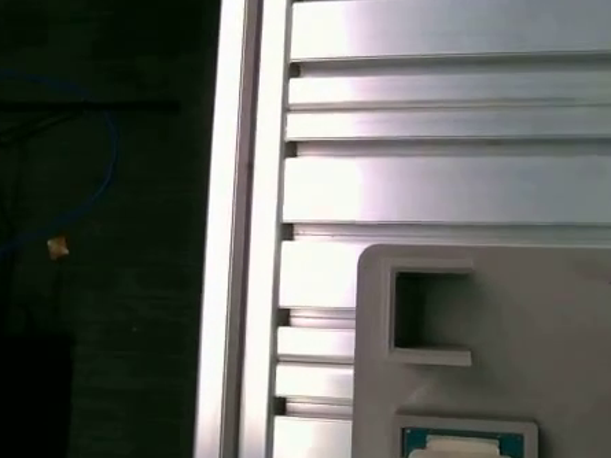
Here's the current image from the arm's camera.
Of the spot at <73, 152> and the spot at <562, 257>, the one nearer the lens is the spot at <562, 257>.
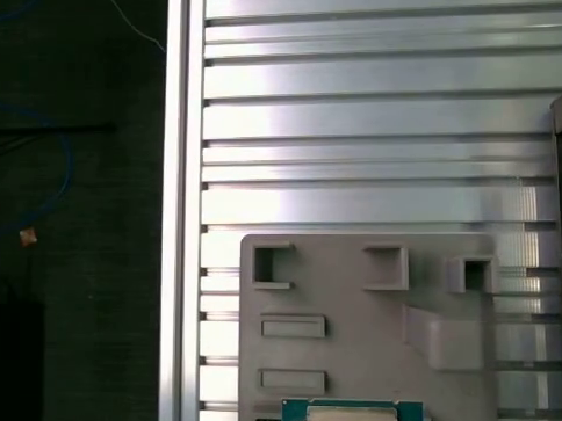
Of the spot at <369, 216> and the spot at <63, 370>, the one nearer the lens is the spot at <369, 216>.
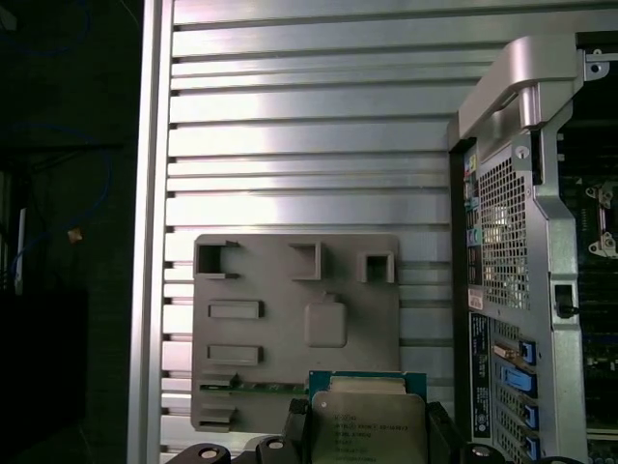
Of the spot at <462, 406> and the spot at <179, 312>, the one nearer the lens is the spot at <462, 406>.
